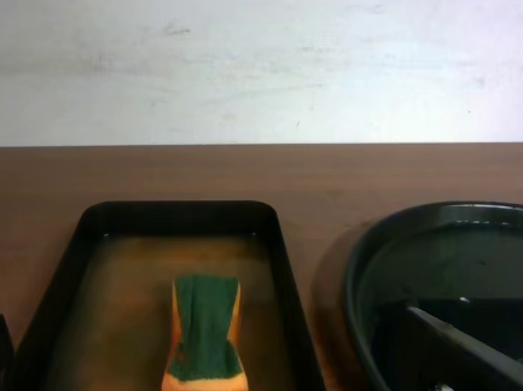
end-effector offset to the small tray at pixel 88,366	0.084 m to the left, 0.161 m down, 0.126 m forward
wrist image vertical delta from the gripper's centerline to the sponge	0.138 m down
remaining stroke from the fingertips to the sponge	0.096 m
